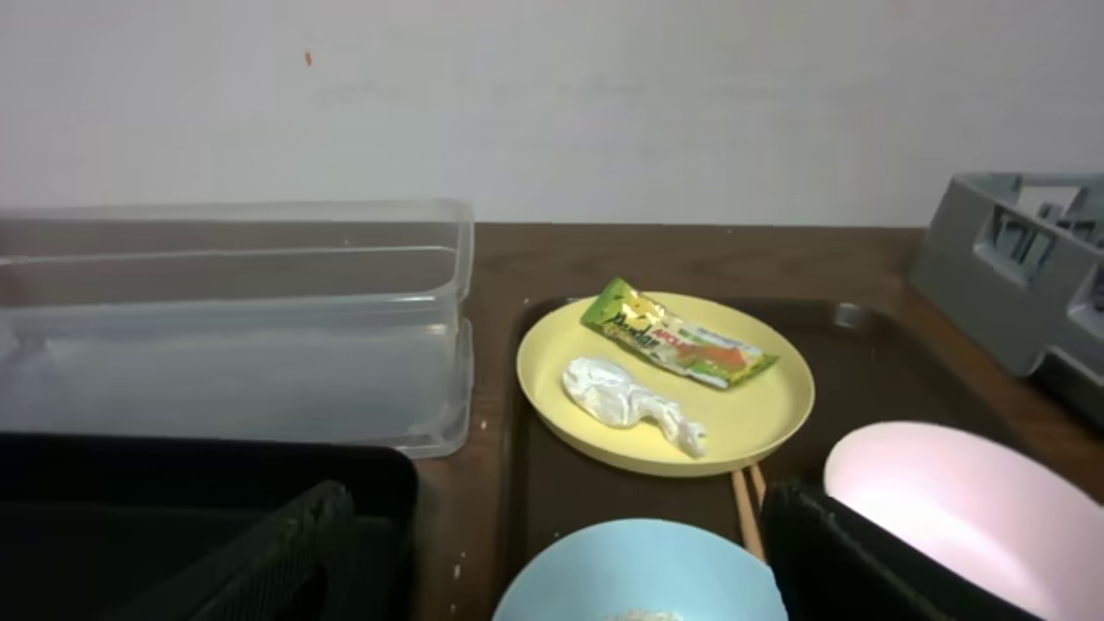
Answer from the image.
**depth of the wrapper**
~40 cm

**How much length does the wrapper have?**
~12 cm

**depth from camera for the yellow plate**
~35 cm

